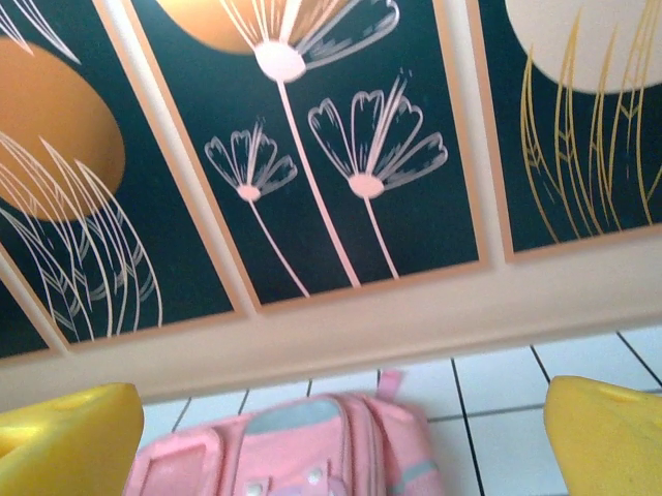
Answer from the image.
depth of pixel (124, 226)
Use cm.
Somewhere near 56.4 centimeters.
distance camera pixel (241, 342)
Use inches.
Close to 24.4 inches.
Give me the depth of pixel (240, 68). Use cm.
Roughly 45.7 centimeters.
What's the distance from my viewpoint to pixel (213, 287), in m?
That's 0.589 meters.
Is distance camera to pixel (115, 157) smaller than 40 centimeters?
nope
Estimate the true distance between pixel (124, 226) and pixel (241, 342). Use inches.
Approximately 9.3 inches.
